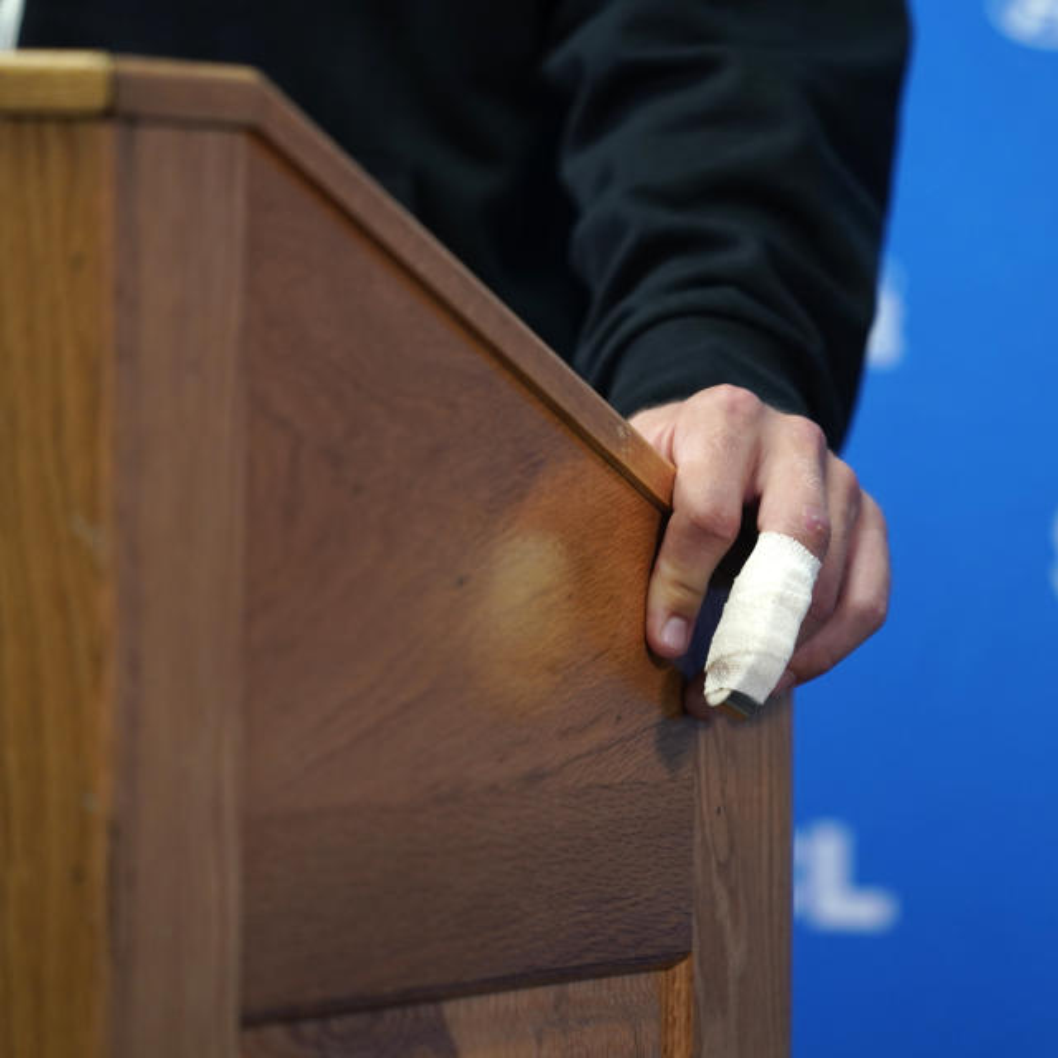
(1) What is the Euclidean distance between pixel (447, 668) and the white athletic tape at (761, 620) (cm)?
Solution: 10.0 cm
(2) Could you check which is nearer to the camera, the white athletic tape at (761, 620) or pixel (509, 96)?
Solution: the white athletic tape at (761, 620)
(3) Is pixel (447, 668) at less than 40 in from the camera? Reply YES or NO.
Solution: YES
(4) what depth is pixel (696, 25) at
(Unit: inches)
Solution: 39.3 in
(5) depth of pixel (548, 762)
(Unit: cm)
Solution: 69.3 cm
